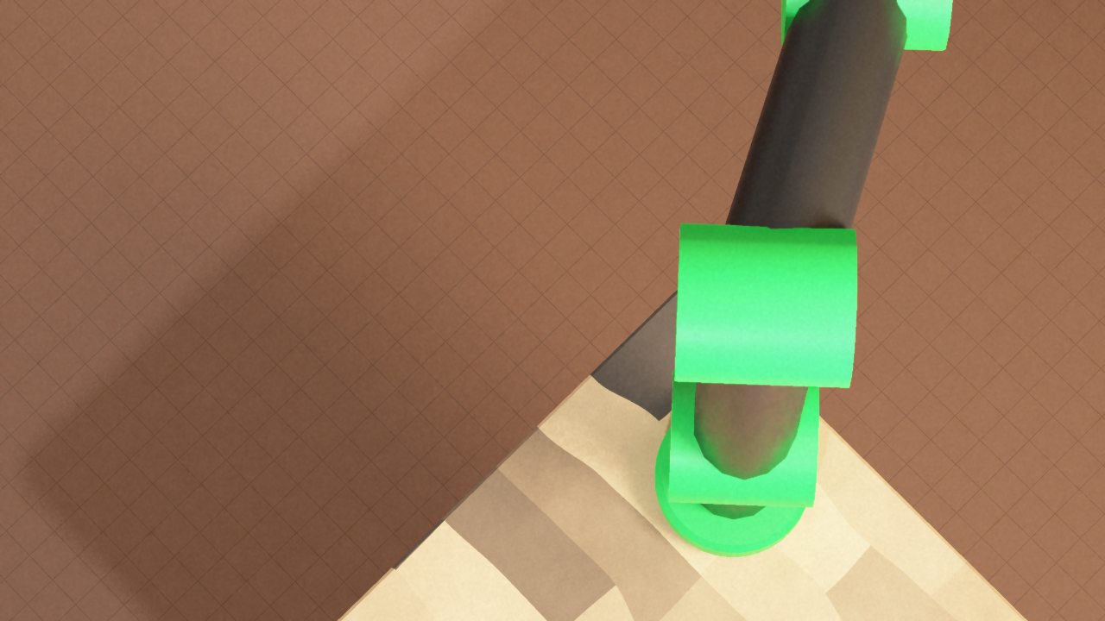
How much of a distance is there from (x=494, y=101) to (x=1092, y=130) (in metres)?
0.507

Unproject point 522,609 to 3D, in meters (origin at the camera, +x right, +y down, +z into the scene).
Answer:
(-0.017, 0.174, 1.636)

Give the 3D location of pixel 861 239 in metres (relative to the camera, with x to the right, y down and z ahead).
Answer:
(0.259, -0.060, 2.369)

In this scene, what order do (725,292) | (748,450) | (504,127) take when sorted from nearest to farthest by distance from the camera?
(725,292)
(748,450)
(504,127)

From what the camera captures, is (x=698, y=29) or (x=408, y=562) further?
(x=698, y=29)

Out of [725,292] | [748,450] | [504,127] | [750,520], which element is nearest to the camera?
[725,292]

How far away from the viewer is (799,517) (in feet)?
5.277

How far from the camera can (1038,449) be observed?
7.651 feet

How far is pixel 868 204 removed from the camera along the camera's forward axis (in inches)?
93.46

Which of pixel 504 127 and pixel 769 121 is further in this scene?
pixel 504 127

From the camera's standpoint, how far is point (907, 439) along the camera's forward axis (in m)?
2.337

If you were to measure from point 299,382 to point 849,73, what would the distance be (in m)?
1.178

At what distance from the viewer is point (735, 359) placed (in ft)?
3.912

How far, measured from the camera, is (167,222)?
7.845ft

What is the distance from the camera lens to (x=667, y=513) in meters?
1.611

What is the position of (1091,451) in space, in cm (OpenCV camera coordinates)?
(44.6, 11.7, 233.0)

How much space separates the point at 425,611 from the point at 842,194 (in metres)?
0.511

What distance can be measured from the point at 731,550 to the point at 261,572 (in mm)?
810

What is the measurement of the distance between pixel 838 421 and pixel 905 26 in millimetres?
1085

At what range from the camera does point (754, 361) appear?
3.913ft

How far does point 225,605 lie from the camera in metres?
2.331

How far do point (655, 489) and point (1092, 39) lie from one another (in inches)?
36.28
